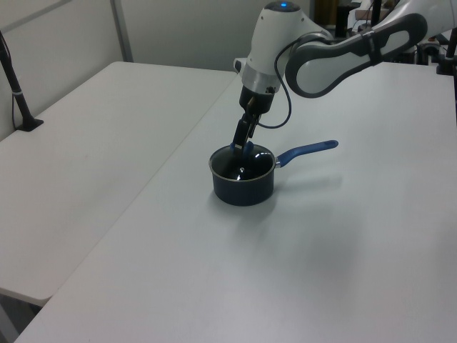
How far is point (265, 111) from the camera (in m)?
0.98
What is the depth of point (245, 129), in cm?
96.3
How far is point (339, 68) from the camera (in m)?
0.80
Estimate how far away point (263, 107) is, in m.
0.97
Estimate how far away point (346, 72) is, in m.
0.81
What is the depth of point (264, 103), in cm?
96.1
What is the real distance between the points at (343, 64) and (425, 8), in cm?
16.7
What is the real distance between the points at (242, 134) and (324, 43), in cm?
26.3
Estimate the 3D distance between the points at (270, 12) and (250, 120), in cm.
23.9
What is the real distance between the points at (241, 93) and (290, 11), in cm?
21.0
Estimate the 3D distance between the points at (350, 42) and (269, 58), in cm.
17.0
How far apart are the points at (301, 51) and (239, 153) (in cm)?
30.4
